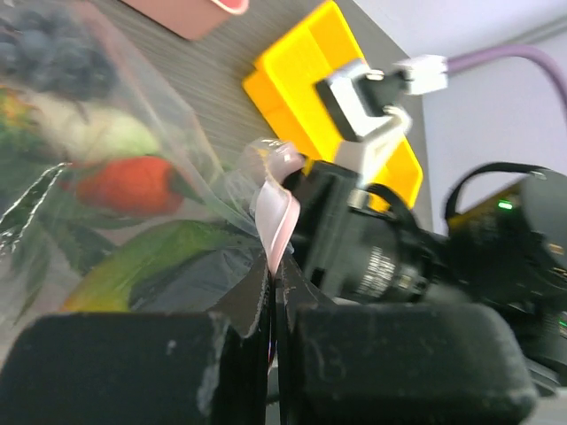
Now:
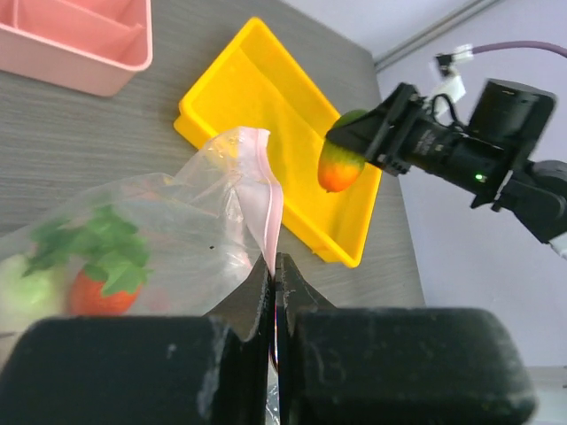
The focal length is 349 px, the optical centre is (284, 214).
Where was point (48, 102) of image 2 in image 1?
[135, 29]
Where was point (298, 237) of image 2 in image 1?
hidden
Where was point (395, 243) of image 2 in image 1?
hidden
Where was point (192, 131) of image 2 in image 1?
[262, 91]
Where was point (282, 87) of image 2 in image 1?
hidden
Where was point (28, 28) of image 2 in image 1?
out of view
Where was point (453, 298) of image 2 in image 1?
hidden
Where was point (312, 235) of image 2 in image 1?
hidden
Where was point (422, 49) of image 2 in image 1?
[472, 72]
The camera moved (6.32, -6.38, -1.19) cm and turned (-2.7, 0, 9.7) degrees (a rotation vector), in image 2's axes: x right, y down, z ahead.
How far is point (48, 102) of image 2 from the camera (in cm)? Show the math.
Match in image 1: (135, 29)
Lens distortion: small
Corrected for the turn = (135, 29) rotated by (2.7, 0, -9.7) degrees = (100, 36)
Disparity in y = 36 − 102 = -66 px
Pixels from centre = 36 − 214 = -178 px
Depth = (focal length × move down − pixels from centre × move ahead) ÷ disparity = (349 × (-6.38) − (-178) × (-1.19)) ÷ (-66) = (-2226.62 − 211.82) ÷ (-66) = -2438.44 ÷ (-66) = 36.9 cm
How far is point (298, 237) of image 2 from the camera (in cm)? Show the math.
Match in image 1: hidden, so can't triangulate
Estimated depth ≈ 57.8 cm
